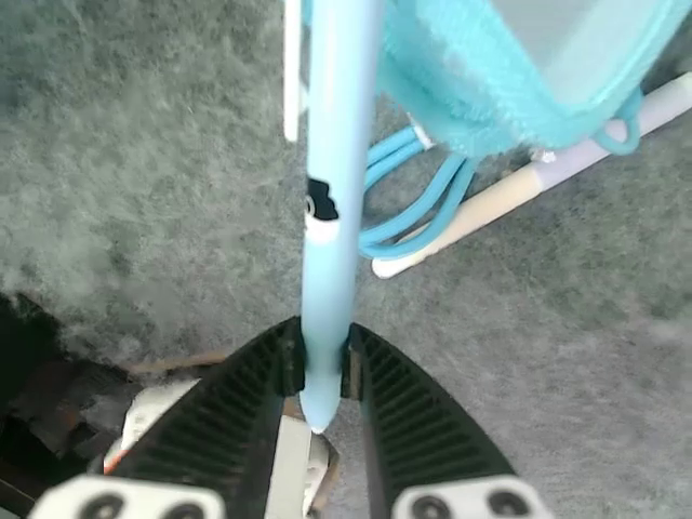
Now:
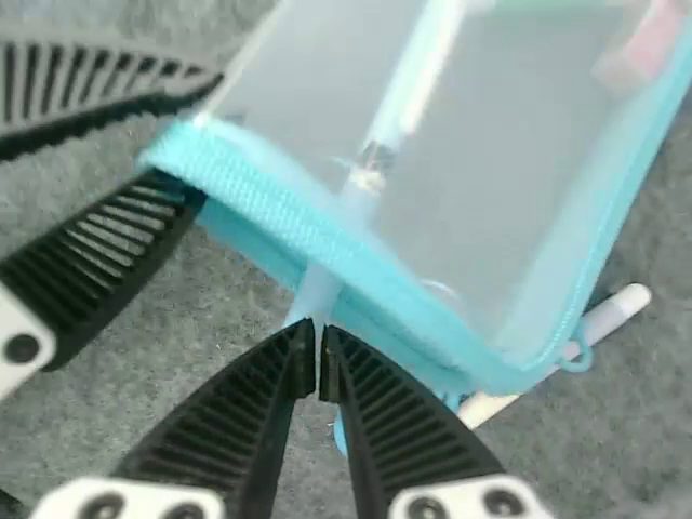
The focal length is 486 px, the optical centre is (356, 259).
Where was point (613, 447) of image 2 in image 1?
[637, 259]
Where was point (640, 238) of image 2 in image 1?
out of view
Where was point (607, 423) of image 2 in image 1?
[636, 233]
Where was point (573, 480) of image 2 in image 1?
[584, 291]
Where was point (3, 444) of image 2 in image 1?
out of view
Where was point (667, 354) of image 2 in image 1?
out of view
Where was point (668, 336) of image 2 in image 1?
out of view
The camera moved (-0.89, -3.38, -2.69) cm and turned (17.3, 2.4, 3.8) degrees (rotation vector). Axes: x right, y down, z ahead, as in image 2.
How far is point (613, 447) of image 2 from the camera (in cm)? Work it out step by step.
Same point in image 1: (637, 259)
Lens distortion: small
With the camera's turn undone = (637, 259) rotated by (-17.3, -2.4, -3.8) degrees = (625, 390)
Parallax in y = 390 - 447 = -57 px
Pixels from centre = 390 - 259 = 131 px
Depth = (focal length * move down - pixels from centre * move ahead) / parallax = (486 * (-3.38) - 131 * (-2.69)) / (-57) = (-1642.68 - (-352.39)) / (-57) = -1290.29 / (-57) = 22.6 cm
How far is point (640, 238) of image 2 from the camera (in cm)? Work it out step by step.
Same point in image 1: out of view, so can't triangulate
Estimated depth ~ 22.5 cm
